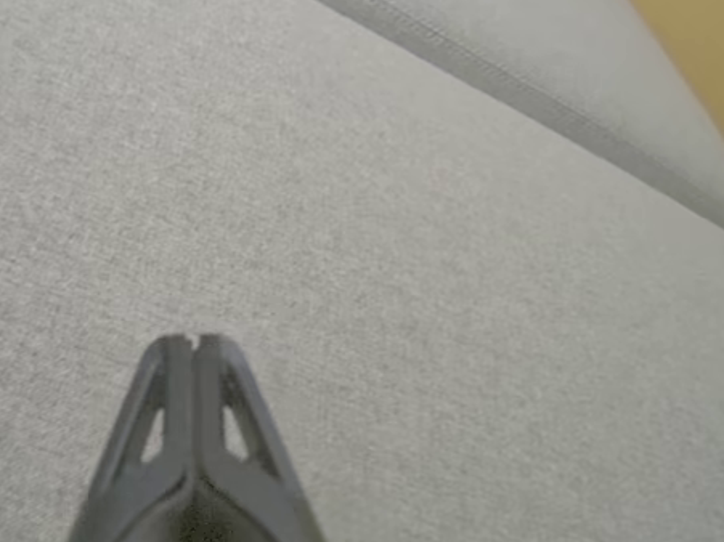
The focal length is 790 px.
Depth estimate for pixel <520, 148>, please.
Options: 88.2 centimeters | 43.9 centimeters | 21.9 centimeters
43.9 centimeters
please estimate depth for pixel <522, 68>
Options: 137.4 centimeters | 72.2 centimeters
72.2 centimeters
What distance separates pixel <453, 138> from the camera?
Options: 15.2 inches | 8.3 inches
15.2 inches
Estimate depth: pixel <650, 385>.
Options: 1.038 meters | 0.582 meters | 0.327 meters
0.327 meters
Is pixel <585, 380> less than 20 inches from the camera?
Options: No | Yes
Yes
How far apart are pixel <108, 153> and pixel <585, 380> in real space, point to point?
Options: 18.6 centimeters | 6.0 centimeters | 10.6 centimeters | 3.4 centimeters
18.6 centimeters
